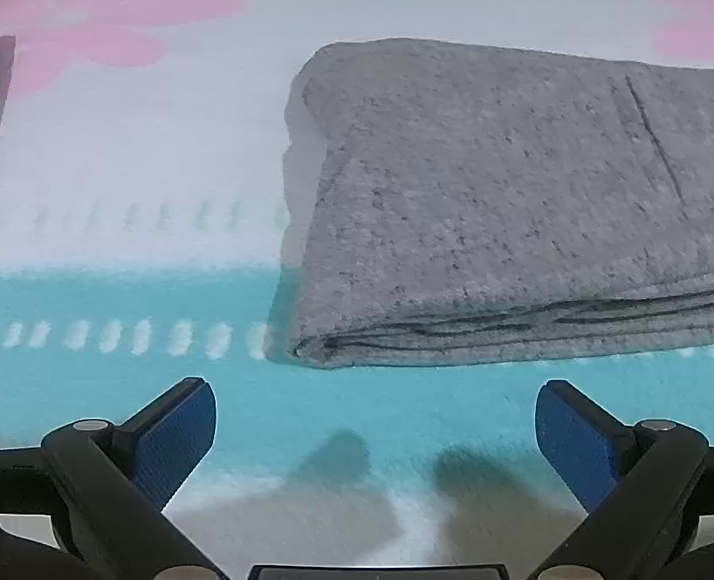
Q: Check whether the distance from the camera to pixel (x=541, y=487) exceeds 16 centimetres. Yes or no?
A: yes
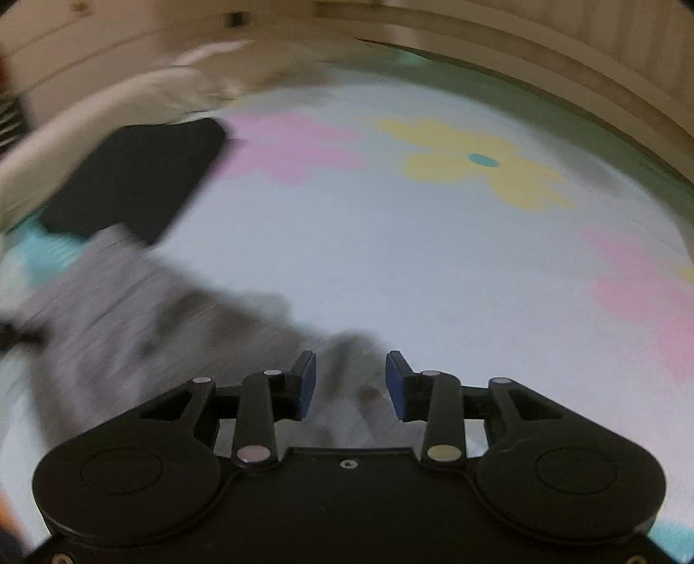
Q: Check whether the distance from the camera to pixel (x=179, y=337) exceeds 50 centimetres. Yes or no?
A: no
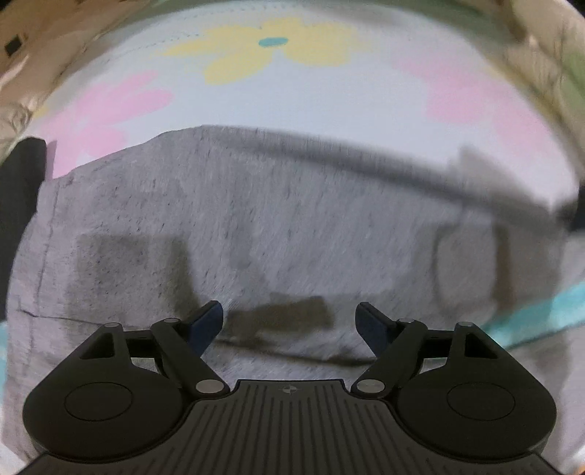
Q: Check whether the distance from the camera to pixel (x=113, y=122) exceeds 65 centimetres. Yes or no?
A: no
